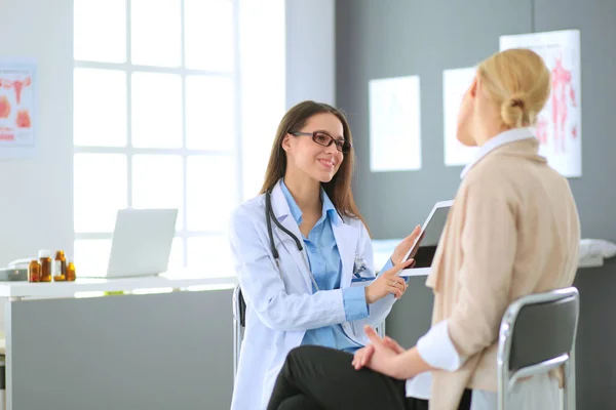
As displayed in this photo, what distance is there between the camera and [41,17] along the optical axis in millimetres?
4855

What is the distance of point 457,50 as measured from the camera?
16.6 feet

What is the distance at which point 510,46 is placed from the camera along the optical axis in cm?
480

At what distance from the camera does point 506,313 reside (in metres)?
1.55

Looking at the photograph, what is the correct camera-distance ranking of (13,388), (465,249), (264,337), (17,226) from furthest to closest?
1. (17,226)
2. (13,388)
3. (264,337)
4. (465,249)

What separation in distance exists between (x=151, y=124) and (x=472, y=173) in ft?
13.2

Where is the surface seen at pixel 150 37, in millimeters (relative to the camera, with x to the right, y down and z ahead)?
(-982, -1046, 5344)

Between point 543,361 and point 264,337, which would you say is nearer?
point 543,361

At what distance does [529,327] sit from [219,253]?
13.5ft

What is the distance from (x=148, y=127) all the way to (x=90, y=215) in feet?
2.17

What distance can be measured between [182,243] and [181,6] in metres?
1.51

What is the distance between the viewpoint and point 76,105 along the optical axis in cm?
516

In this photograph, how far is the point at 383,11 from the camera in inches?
214

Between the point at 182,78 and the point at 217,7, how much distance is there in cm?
53

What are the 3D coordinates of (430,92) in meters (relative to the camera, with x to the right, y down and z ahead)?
(0.74, -0.68, 5.15)

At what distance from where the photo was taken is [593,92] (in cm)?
445

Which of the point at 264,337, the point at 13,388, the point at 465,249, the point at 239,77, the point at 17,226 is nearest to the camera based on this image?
the point at 465,249

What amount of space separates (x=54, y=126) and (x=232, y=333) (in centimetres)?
191

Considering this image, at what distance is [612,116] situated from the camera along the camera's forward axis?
172 inches

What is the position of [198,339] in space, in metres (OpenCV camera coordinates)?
(-0.46, 0.57, 3.63)

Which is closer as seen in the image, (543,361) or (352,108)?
(543,361)

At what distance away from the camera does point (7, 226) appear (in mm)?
4730

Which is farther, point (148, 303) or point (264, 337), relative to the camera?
point (148, 303)
